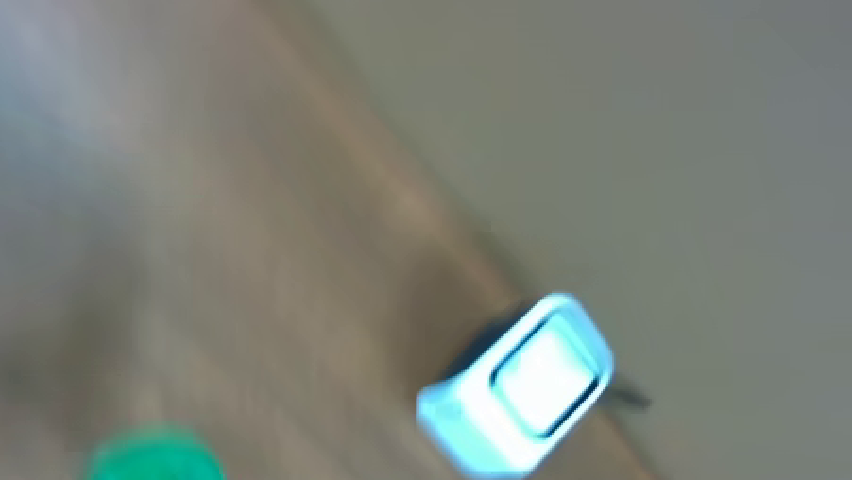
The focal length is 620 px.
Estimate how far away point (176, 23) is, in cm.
44.3
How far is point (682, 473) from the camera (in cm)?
60.0
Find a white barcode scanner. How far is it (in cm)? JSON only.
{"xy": [524, 384], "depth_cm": 44.7}
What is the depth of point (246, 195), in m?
0.444
